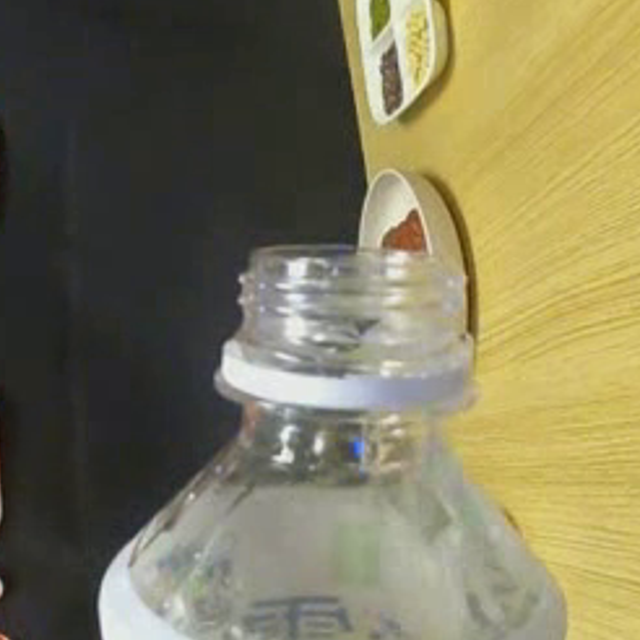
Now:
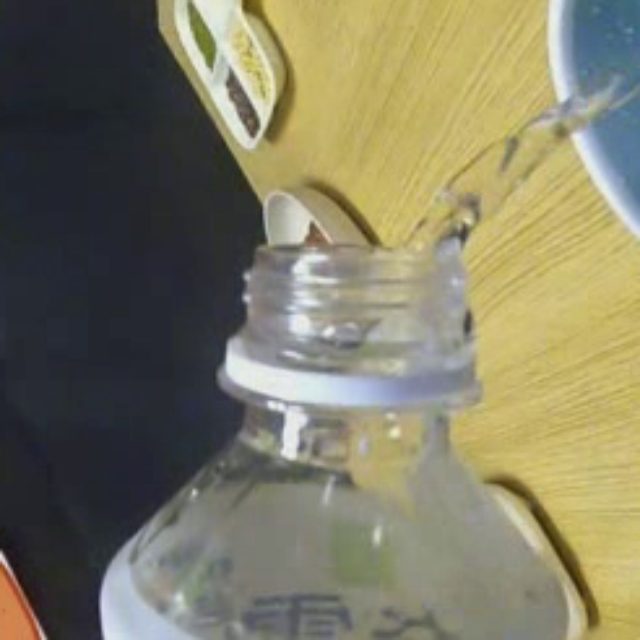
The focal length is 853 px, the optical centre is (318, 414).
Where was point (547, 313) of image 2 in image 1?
[608, 367]
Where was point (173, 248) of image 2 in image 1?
[260, 192]
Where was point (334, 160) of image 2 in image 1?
[459, 159]
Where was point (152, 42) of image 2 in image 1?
out of view
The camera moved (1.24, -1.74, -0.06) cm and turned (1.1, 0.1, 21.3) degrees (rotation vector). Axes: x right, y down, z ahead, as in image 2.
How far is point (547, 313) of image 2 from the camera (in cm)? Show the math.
Same point in image 1: (608, 367)
Lens distortion: too large to triangulate
Estimated depth: about 45.1 cm
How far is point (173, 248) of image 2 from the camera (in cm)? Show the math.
Same point in image 1: (260, 192)
Lens distortion: too large to triangulate
Estimated depth: about 83.5 cm
